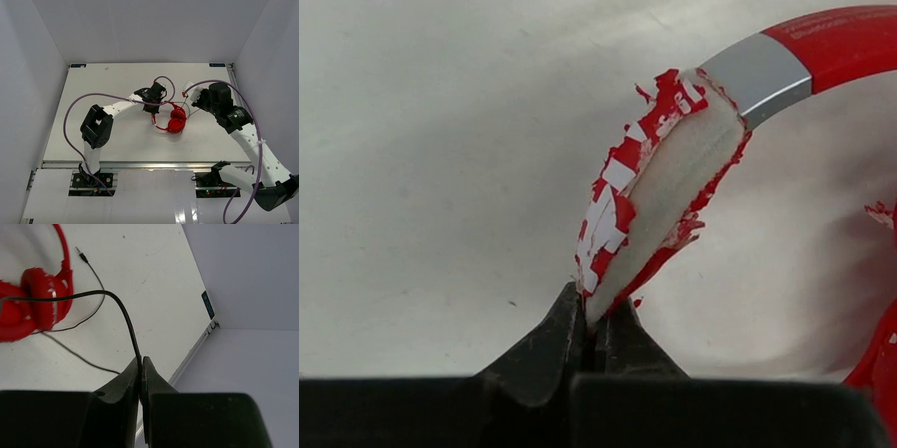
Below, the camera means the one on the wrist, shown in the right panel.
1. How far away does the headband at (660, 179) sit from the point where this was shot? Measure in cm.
about 9.7 cm
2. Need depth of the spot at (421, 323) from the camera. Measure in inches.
about 8.5 in
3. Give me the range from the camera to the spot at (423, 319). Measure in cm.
about 21.6 cm
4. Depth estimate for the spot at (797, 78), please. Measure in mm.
about 91 mm
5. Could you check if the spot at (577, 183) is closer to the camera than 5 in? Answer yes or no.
no
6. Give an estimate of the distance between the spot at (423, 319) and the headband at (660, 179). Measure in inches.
about 6.2 in
